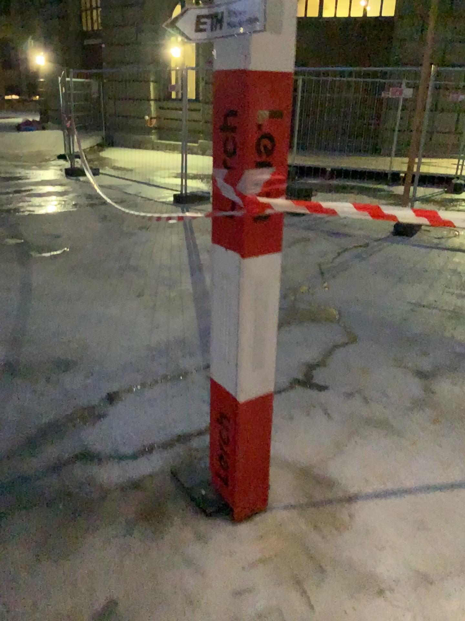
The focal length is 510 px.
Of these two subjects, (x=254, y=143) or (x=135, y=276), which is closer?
(x=254, y=143)

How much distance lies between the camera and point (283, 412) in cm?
265

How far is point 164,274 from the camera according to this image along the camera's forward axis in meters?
4.84

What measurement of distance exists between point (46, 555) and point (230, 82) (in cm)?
161

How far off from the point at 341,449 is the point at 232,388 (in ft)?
3.14

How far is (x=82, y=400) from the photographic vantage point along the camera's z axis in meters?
2.65

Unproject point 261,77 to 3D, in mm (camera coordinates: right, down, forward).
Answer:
(79, -593, 1352)

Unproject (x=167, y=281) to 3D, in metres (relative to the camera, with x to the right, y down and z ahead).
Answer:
(-0.58, -0.20, 4.62)

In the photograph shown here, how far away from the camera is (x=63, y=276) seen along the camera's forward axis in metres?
4.53

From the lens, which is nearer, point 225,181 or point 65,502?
point 225,181

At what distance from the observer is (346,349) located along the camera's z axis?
340cm

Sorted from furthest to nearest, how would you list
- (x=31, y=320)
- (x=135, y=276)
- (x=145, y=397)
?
(x=135, y=276)
(x=31, y=320)
(x=145, y=397)

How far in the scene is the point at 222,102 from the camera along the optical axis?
1.39 m

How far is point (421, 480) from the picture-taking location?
7.21 ft

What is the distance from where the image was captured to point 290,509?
2002 millimetres

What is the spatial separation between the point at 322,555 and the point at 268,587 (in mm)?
242

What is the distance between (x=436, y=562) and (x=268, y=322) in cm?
105

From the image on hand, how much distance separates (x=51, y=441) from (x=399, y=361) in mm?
2131

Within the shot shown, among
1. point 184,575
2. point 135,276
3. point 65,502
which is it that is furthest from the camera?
point 135,276

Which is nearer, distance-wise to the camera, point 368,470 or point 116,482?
point 116,482

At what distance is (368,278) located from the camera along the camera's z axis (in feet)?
16.1

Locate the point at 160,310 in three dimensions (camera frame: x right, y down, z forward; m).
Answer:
(-0.55, 0.05, 3.91)

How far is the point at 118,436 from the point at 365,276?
3.29m
